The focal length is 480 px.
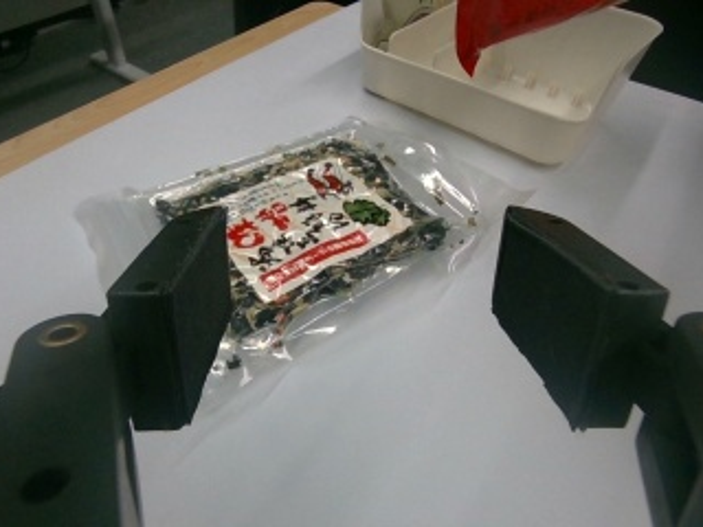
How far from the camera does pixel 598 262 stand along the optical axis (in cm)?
8.3

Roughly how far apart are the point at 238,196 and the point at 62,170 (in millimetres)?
153

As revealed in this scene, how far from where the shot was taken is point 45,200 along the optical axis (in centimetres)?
34.6

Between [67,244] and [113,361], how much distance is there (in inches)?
11.82

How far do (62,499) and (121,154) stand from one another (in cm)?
39.6

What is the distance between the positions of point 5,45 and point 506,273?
7.609 ft

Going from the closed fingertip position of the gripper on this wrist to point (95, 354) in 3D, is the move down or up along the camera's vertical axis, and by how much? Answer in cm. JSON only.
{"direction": "down", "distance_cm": 1.8}

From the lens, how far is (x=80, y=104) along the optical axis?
1600 millimetres

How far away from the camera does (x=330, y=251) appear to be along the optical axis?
309 mm

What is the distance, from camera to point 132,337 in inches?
2.88

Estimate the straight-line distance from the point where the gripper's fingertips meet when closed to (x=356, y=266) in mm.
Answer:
195

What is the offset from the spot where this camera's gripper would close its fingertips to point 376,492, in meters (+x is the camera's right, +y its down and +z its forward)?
(0.011, 0.116, 0.123)

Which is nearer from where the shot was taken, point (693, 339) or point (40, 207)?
point (693, 339)

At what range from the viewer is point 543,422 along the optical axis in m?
0.263

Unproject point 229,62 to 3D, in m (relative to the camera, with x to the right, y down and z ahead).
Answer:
(-0.136, -0.225, 0.526)

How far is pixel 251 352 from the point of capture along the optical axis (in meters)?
0.263

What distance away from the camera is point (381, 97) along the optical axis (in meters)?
0.478

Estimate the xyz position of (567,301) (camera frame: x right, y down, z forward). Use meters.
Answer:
(0.038, 0.007, 0.084)

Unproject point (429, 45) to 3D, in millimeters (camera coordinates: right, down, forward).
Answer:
(78, -219, 479)

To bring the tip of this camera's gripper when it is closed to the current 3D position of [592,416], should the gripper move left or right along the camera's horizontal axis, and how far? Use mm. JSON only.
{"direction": "right", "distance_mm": 40}

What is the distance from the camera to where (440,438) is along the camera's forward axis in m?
0.252

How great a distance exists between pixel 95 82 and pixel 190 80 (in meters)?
1.525

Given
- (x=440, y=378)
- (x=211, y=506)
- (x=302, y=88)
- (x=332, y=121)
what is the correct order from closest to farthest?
(x=211, y=506) < (x=440, y=378) < (x=332, y=121) < (x=302, y=88)

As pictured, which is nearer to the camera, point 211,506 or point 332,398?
point 211,506

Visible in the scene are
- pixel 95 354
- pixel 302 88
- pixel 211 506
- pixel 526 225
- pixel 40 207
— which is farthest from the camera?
pixel 302 88

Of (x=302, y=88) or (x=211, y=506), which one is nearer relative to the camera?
(x=211, y=506)

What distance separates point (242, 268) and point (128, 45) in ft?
6.769
